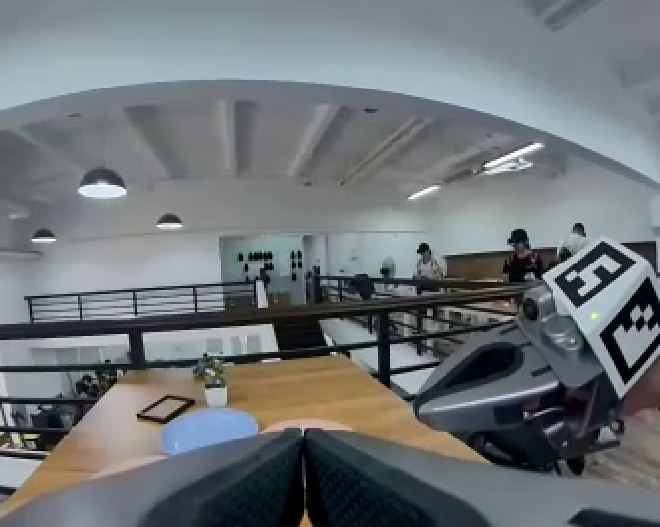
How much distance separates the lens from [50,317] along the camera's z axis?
4.516 metres

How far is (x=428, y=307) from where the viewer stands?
161.2cm

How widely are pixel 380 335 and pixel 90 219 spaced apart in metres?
5.986

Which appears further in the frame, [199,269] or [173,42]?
[199,269]

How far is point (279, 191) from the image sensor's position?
19.289 ft

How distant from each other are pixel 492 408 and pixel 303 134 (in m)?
4.947

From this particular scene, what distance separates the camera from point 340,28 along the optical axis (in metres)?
1.438

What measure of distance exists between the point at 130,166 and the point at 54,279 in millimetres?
2889

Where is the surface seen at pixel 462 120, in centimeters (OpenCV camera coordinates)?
(86.9, -93.5, 182.1)

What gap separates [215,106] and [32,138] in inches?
95.38

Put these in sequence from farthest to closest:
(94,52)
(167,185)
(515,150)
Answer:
(167,185) → (515,150) → (94,52)

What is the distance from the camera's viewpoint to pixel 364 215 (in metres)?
6.264

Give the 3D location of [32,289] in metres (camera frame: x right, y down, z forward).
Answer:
(-5.947, 0.422, 4.363)

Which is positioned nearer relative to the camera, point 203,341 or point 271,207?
point 203,341

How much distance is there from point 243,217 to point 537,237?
17.372 ft

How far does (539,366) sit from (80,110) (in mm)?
1955

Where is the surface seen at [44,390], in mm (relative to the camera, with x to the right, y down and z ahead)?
(-4100, 1805, 2992)

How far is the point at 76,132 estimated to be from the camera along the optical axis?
3.022m

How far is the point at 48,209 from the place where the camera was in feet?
14.450

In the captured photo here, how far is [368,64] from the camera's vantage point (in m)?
1.483

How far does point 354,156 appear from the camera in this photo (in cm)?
535.3

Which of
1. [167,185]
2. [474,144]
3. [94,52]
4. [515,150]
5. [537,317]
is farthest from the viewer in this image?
[167,185]

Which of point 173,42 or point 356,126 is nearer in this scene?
point 173,42
